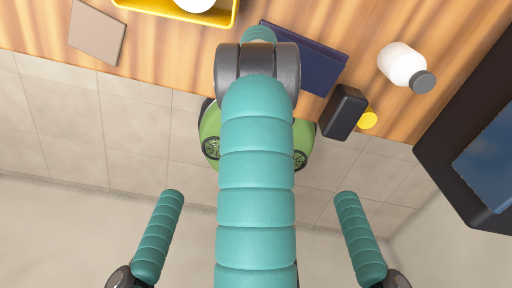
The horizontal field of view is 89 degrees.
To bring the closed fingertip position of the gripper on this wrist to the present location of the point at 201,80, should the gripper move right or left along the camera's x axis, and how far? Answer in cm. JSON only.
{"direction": "left", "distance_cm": 10.0}

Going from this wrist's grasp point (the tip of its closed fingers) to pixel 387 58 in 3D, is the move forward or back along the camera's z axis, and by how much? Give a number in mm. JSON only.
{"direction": "forward", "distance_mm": 273}

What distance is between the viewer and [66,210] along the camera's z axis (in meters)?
1.573

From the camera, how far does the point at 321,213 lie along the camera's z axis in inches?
72.32

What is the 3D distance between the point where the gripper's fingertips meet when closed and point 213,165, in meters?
1.157

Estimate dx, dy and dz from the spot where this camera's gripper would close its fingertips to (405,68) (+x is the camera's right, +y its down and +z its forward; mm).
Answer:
(212, -115, 239)

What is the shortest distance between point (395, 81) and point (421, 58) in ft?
0.143

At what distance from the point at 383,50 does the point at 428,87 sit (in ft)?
0.348

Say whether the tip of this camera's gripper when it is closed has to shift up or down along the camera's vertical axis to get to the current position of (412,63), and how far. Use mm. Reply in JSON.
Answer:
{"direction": "up", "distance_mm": 121}

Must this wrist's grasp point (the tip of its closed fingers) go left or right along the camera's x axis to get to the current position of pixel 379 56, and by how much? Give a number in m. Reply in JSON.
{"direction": "right", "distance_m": 0.202}

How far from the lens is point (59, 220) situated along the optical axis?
151.6cm

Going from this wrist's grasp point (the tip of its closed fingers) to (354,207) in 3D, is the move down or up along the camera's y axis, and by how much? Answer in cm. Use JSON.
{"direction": "down", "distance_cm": 2.5}

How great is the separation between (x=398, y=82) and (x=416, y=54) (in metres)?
0.043

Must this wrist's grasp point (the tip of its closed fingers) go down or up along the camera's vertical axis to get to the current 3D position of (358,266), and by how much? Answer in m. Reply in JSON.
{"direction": "down", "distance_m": 0.046}

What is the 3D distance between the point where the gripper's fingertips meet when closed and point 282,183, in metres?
0.090

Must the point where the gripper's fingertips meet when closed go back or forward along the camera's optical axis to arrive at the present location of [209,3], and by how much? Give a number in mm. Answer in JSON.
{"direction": "forward", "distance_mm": 200}

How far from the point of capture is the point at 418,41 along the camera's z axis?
0.423 metres

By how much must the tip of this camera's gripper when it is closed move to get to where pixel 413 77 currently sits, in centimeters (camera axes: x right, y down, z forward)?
(21.2, -9.8, 22.2)

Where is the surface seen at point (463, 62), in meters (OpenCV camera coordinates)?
(0.352, -0.138, 0.442)

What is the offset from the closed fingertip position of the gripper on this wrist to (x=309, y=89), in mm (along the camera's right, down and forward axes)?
(90, -101, 314)
